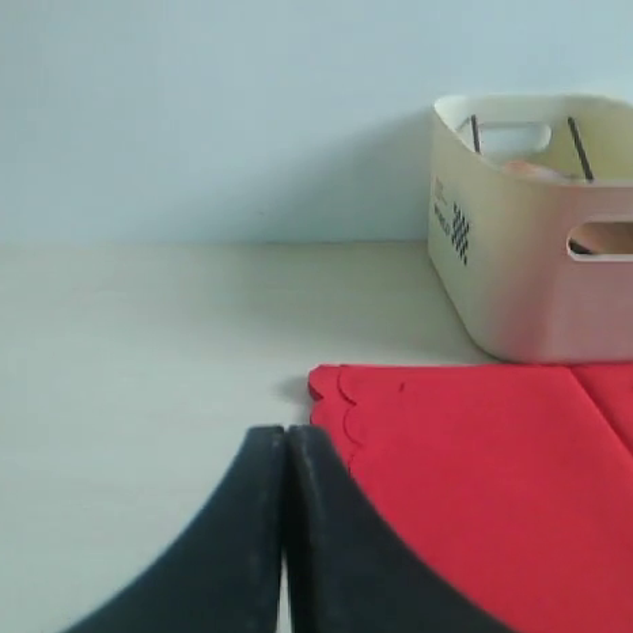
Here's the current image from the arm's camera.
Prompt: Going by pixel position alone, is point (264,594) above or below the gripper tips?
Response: Point (264,594) appears below the gripper tips in the 2D image.

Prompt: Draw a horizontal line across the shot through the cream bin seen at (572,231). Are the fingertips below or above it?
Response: The fingertips appear below the cream bin seen at (572,231) in the shot.

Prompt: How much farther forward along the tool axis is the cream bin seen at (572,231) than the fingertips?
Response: Approx. 31.7 centimetres.

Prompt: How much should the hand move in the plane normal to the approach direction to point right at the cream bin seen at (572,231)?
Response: You'd move 18.2 centimetres right and 4.1 centimetres down.

